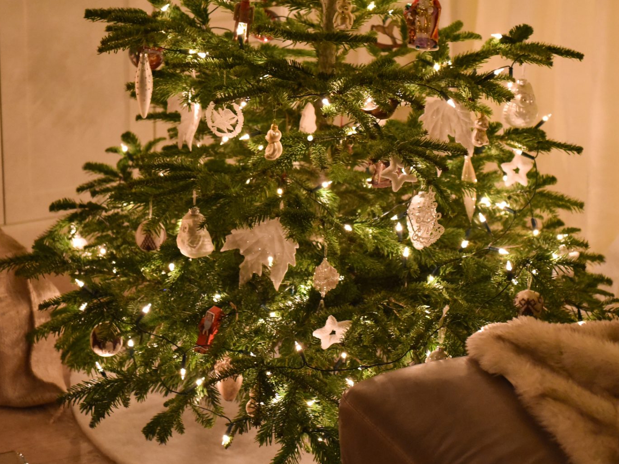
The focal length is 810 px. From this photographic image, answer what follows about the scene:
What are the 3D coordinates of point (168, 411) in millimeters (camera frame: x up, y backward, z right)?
(-348, -1563, -272)

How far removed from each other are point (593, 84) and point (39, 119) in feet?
5.81

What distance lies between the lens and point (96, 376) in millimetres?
1993

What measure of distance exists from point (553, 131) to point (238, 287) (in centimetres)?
136

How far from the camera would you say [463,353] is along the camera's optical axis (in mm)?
1541

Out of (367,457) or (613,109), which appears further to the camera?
(613,109)

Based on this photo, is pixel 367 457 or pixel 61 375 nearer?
pixel 367 457

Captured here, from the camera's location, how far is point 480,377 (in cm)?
106

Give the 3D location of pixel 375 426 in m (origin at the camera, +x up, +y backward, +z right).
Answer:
(-0.25, -1.05, 0.09)

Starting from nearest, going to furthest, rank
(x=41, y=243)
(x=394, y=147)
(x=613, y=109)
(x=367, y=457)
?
(x=367, y=457)
(x=394, y=147)
(x=41, y=243)
(x=613, y=109)

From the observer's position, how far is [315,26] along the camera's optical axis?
5.55 feet

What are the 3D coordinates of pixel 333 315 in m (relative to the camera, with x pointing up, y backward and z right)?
(-0.16, -1.59, 0.05)

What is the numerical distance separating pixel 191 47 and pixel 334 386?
71 cm

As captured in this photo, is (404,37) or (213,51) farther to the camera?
(404,37)

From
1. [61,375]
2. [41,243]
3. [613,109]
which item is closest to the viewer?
[41,243]

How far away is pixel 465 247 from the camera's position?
1786mm

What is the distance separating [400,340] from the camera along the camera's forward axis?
1.55m

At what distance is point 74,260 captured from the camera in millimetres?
1639

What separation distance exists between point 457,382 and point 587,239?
63.4 inches

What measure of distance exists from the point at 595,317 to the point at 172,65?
969 millimetres

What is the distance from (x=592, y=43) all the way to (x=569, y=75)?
0.12m

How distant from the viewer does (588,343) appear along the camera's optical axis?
106cm

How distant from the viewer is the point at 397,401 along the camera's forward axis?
104 cm
